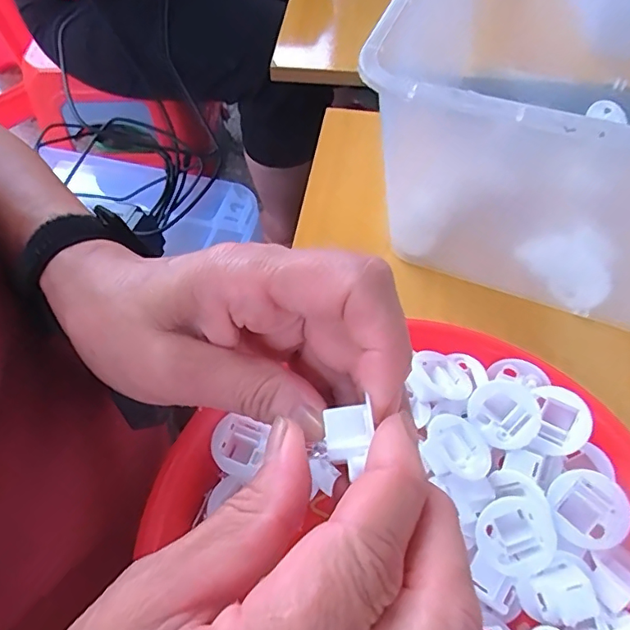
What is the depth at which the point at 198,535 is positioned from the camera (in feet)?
0.441

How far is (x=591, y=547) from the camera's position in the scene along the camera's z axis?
24.3cm

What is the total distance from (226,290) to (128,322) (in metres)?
0.037

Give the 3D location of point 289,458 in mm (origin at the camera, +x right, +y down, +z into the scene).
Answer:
(-7, 40, 147)

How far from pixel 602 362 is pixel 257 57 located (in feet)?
1.578

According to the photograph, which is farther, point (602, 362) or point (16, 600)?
point (602, 362)

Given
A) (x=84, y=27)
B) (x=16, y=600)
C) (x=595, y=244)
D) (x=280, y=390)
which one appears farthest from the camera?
(x=84, y=27)

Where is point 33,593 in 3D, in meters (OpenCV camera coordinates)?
(-0.123, 0.121, 0.225)

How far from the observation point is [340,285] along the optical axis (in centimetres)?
15.0

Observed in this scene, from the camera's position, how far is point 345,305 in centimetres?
15.1

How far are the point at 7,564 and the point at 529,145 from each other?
14.26 inches

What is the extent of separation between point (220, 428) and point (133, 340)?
108mm

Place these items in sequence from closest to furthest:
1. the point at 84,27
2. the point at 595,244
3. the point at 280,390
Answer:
the point at 280,390 < the point at 595,244 < the point at 84,27

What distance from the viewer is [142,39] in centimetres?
60.2

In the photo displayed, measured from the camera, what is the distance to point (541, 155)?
337 millimetres

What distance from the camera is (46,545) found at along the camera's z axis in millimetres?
229

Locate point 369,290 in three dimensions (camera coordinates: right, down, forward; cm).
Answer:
(1.5, -0.7, 14.8)

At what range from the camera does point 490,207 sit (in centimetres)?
39.6

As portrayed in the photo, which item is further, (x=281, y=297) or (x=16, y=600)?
(x=16, y=600)

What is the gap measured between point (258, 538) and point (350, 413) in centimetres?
4.5

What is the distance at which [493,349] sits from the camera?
289mm

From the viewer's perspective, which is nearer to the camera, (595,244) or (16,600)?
(16,600)

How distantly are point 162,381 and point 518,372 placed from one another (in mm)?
194
